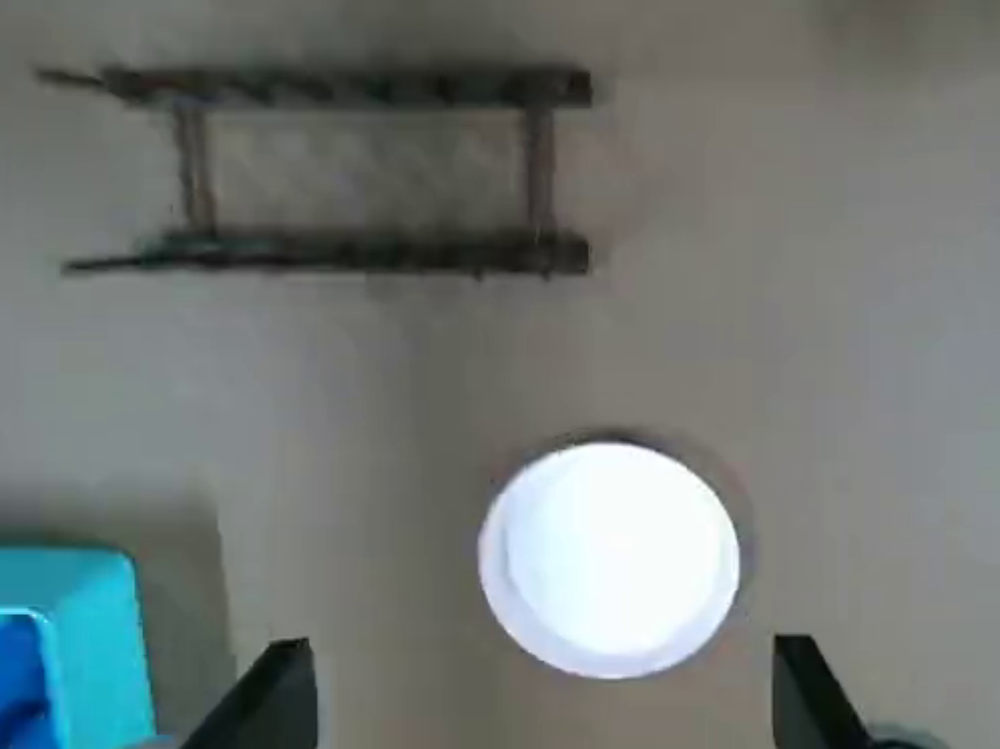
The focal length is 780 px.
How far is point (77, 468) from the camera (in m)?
0.585
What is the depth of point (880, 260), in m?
0.520
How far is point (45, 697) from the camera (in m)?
0.580
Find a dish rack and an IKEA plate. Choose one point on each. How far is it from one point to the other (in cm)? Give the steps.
Dish rack: at (340, 171), depth ≈ 52.5 cm
IKEA plate: at (607, 559), depth ≈ 57.9 cm
Difference across the image ≈ 33.0 cm
Depth difference = 57.9 - 52.5 = 5.4 cm
Distance = √(difference across the image² + depth difference²) = √(33.0² + 5.4²) = 33.4 cm
